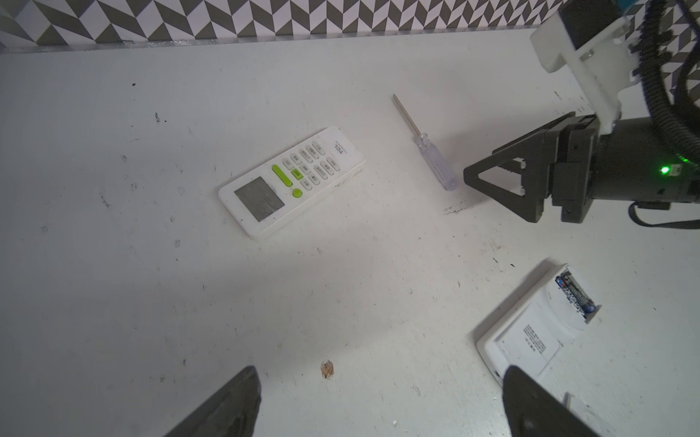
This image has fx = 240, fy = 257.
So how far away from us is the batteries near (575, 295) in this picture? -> 257 millimetres
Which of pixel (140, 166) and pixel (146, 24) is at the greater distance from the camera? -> pixel (146, 24)
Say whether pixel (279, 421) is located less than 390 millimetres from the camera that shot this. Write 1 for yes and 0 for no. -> 1
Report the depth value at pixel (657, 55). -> 151 millimetres
